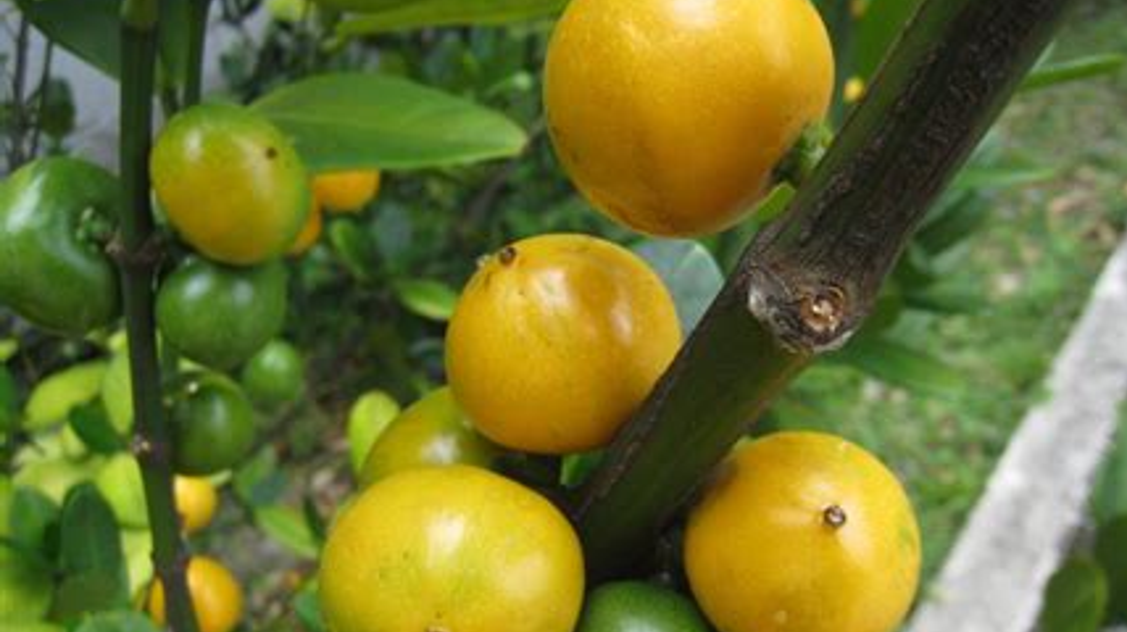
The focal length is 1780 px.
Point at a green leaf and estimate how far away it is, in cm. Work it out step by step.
Position in the image: (385, 125)
Opposite edges: (254, 106), (525, 140)
Size in pixels = √((525 − 254)² + (140 − 106)²) = 273 px
True size ≈ 4.2 cm
Depth = focal length × true size / size in pixels = 1780 × 4.2 / 273 = 27.4 cm
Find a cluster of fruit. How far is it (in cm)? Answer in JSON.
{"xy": [580, 372], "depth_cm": 20.4}
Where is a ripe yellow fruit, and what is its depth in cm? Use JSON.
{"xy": [683, 85], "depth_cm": 18.8}
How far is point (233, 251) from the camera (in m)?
0.228
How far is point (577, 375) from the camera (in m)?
0.204
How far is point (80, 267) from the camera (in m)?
0.227
